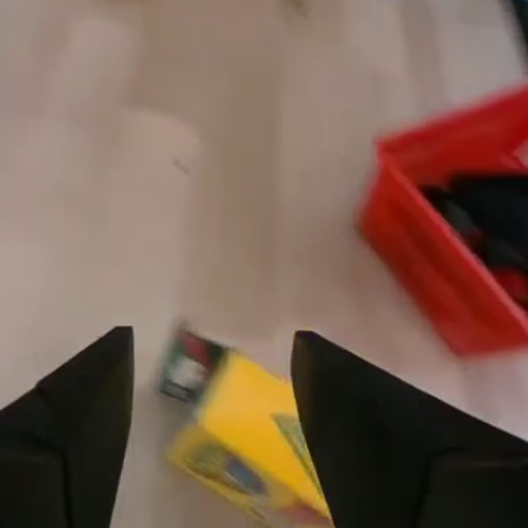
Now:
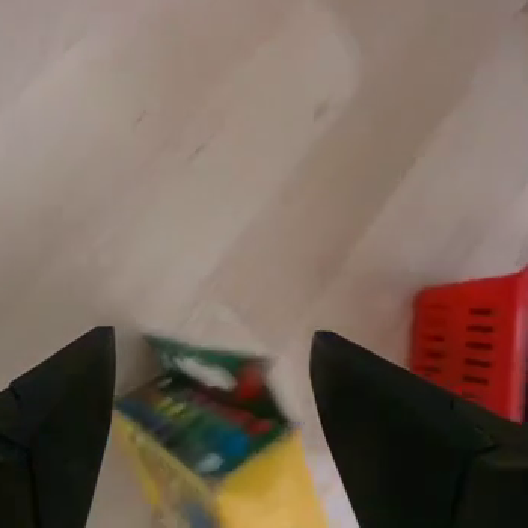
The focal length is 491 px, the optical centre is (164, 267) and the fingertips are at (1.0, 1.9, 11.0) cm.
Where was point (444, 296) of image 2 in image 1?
[373, 201]
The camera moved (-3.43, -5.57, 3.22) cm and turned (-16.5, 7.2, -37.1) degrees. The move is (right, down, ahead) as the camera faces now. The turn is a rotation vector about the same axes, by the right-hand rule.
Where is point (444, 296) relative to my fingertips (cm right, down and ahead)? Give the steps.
Match in image 1: (373, 201)
Lens distortion: small
With the camera's turn undone = (373, 201) rotated by (16.5, -7.2, 37.1) degrees = (355, 189)
Disparity in y = 189 - 296 = -107 px
Pixels from centre = 189 - 267 = -78 px
Depth = (focal length × move down - pixels from centre × move ahead) / disparity = (491 × (-5.57) - (-78) × 3.22) / (-107) = (-2734.87 - (-251.16)) / (-107) = -2483.71 / (-107) = 23.2 cm
Right of the camera ≈ 13.4 cm
Down from the camera ≈ 1.4 cm
Offset = (right, down, depth) - fingertips = (13.4, 1.4, 23.2) - (1.0, 1.9, 11.0) = (12.4, -0.5, 12.2) cm
Between the fingers? no
